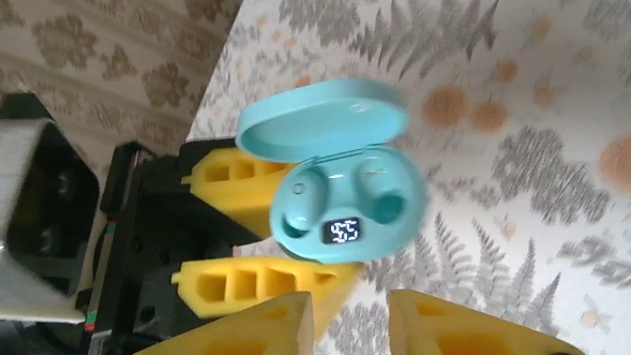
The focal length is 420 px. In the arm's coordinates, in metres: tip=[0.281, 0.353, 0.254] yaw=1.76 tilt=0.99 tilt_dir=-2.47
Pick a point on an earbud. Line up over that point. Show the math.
Earbud: pixel (305, 198)
Going straight down, the gripper lands at: (558, 313)
Error right in the picture: about -0.038 m
Error up in the picture: about 0.038 m
Picture right, in the arm's axes = (cos(yaw), sin(yaw)) = (cos(1.76), sin(1.76)) = (-0.188, 0.982)
Picture up, in the arm's axes = (-sin(yaw), cos(yaw)) = (-0.982, -0.188)
Move = error right * picture right + error up * picture up = -0.038 * (-0.188, 0.982) + 0.038 * (-0.982, -0.188) = (-0.030, -0.044) m
Target = tip + move = (0.281, 0.353) + (-0.030, -0.044) = (0.251, 0.309) m
Distance to move = sqrt((-0.030)^2 + (-0.044)^2) = 0.053 m
Lined up before the move (within 0.02 m)? 0.053 >= 0.02, so no
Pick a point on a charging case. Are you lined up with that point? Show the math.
Charging case: pixel (329, 128)
Going straight down, the gripper lands at: (558, 313)
Error right in the picture: about -0.023 m
Error up in the picture: about 0.059 m
Picture right, in the arm's axes = (cos(yaw), sin(yaw)) = (cos(1.76), sin(1.76)) = (-0.188, 0.982)
Picture up, in the arm's axes = (-sin(yaw), cos(yaw)) = (-0.982, -0.188)
Move = error right * picture right + error up * picture up = -0.023 * (-0.188, 0.982) + 0.059 * (-0.982, -0.188) = (-0.054, -0.034) m
Target = tip + move = (0.281, 0.353) + (-0.054, -0.034) = (0.227, 0.319) m
Distance to move = sqrt((-0.054)^2 + (-0.034)^2) = 0.064 m
Lined up (within 0.02 m)? 0.064 >= 0.02, so no
